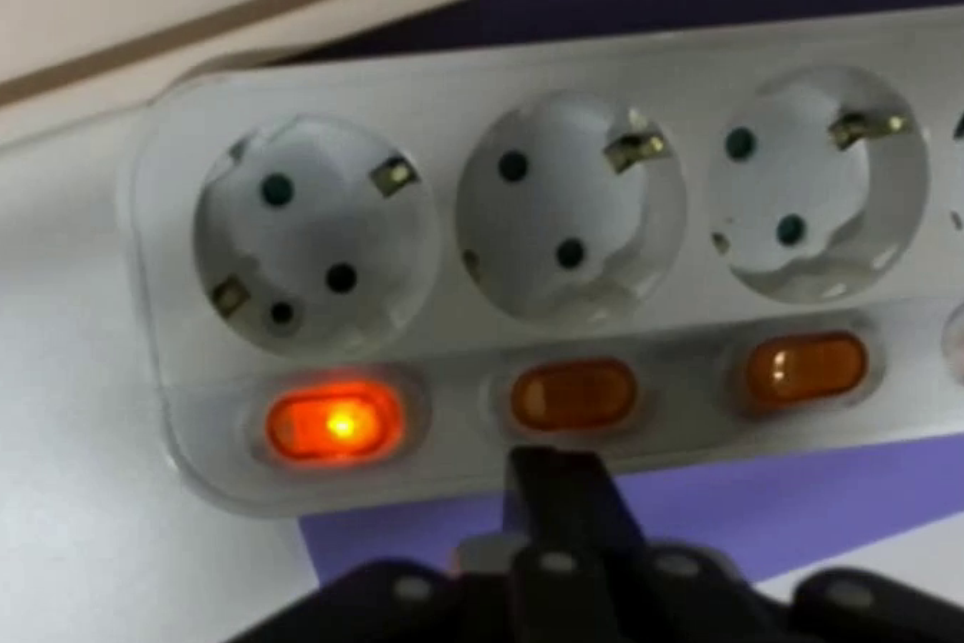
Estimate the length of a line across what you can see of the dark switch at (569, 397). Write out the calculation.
Physical span ≈ 2.3 cm
Edge pixels: (508, 402), (638, 392)
Span in pixels = √((638 - 508)² + (402 - 392)²) = 130 px
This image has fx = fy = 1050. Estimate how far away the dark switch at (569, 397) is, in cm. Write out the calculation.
Distance = focal length × physical span / span in pixels = 1050 × 2.3 / 130 = 18.6 cm
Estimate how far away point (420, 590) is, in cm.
11.9
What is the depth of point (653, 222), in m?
0.185
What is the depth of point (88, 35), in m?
0.192
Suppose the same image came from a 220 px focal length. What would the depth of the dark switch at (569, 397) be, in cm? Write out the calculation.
Distance = focal length × physical span / span in pixels = 220 × 2.3 / 130 = 3.9 cm
